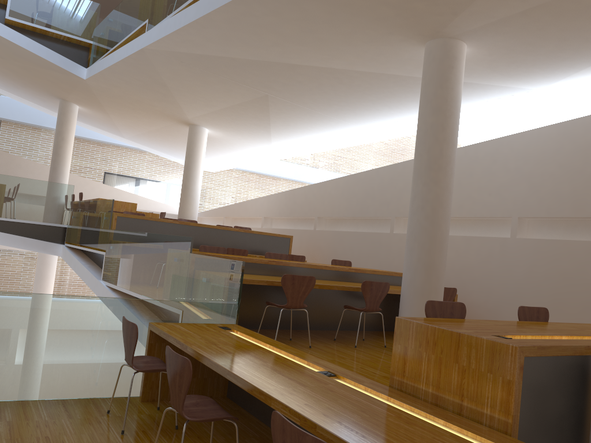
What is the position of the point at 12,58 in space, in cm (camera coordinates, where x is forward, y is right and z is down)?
(1008, -557, -321)

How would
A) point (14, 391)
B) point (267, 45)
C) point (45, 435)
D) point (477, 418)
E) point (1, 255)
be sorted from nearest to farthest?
point (477, 418) < point (45, 435) < point (14, 391) < point (267, 45) < point (1, 255)

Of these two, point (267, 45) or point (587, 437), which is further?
point (267, 45)

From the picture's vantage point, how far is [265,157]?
12.5m

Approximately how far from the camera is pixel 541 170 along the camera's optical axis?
6.19 m

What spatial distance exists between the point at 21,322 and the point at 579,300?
5439 millimetres

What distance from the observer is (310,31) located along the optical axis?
5.64 metres

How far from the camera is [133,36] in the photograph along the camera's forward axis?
26.3ft

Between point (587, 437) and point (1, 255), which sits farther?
point (1, 255)

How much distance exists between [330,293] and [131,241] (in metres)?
2.73

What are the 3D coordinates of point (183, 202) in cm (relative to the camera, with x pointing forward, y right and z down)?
(1123, -245, -42)

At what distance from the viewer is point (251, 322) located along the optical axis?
224 inches

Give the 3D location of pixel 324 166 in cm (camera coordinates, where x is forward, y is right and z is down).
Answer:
(1032, 59, -111)

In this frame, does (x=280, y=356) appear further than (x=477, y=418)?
Yes

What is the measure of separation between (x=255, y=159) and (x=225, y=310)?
8909mm

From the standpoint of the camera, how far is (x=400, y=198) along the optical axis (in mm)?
8179

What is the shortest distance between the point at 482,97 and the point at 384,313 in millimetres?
3185

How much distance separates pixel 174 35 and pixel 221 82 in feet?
5.34

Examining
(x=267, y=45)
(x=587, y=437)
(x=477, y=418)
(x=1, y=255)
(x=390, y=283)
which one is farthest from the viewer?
(x=1, y=255)

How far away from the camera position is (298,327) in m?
6.01

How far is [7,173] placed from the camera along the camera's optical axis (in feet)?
42.8

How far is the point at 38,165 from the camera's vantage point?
13423 mm

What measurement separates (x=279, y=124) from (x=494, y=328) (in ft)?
24.9
